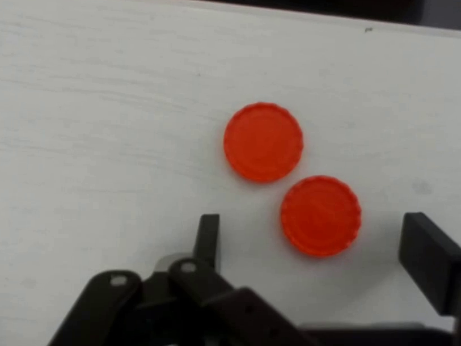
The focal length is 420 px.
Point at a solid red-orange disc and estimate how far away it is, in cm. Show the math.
Location: (319, 206)
Opposite edges: (280, 216), (360, 216)
Apparent size = 360 - 280 = 80 px
Physical size ≈ 3.1 cm
Depth = focal length · physical size / apparent size = 420 · 3.1 / 80 = 16.3 cm
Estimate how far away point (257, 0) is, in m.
0.66
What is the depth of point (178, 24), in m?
0.17
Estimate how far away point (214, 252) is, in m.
0.13
